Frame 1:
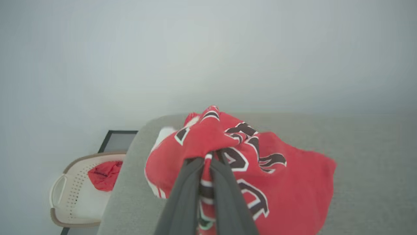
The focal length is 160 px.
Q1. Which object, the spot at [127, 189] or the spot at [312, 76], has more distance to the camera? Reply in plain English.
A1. Looks like the spot at [312, 76].

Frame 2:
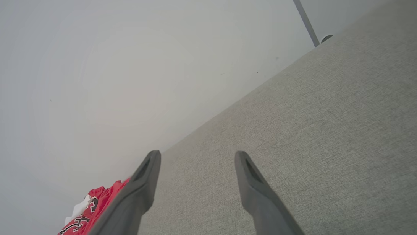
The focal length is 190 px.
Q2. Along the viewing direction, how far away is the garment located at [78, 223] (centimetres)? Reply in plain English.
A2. 43.8 cm or so.

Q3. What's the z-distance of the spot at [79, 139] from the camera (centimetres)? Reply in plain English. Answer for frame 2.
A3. It's about 69.9 cm away.

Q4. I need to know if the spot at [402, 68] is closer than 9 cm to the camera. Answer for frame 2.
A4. No

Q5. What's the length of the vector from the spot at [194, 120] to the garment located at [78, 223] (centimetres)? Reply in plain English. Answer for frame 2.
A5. 45.4 cm or so.

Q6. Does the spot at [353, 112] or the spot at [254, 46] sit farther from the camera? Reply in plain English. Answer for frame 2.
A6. The spot at [254, 46], it's more distant.

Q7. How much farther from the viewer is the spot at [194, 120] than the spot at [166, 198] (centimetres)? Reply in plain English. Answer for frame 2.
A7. by 36.1 cm

